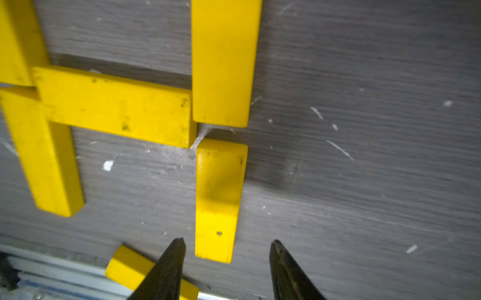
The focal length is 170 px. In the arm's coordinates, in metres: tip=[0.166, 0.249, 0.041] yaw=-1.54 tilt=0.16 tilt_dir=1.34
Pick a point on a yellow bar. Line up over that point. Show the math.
Yellow bar: at (226, 21)
Going straight down, the gripper lands at: (238, 224)
Gap right in the picture ≈ -0.006 m
Gap up in the picture ≈ 0.102 m
Picture right, in the arm's axes = (cos(yaw), sin(yaw)) = (cos(-1.54), sin(-1.54)) = (0.031, -1.000)
Picture up, in the arm's axes = (-sin(yaw), cos(yaw)) = (1.000, 0.031)
Move = gap right * picture right + gap up * picture up = -0.006 * (0.031, -1.000) + 0.102 * (1.000, 0.031) = (0.102, 0.009) m
Goal = tip + move = (0.166, 0.249) + (0.102, 0.009) = (0.268, 0.258) m
Length of the move = sqrt(0.102^2 + 0.009^2) = 0.102 m
Lined up before the move (within 0.02 m)? 0.102 >= 0.02, so no
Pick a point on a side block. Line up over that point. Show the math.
Side block: at (129, 267)
Going straight down, the gripper lands at: (238, 224)
Gap right in the picture ≈ -0.099 m
Gap up in the picture ≈ -0.067 m
Picture right, in the arm's axes = (cos(yaw), sin(yaw)) = (cos(-1.54), sin(-1.54)) = (0.031, -1.000)
Picture up, in the arm's axes = (-sin(yaw), cos(yaw)) = (1.000, 0.031)
Move = gap right * picture right + gap up * picture up = -0.099 * (0.031, -1.000) + (-0.067) * (1.000, 0.031) = (-0.070, 0.097) m
Goal = tip + move = (0.166, 0.249) + (-0.070, 0.097) = (0.096, 0.346) m
Length of the move = sqrt((-0.070)^2 + 0.097^2) = 0.120 m
Lined up before the move (within 0.02 m)? 0.120 >= 0.02, so no
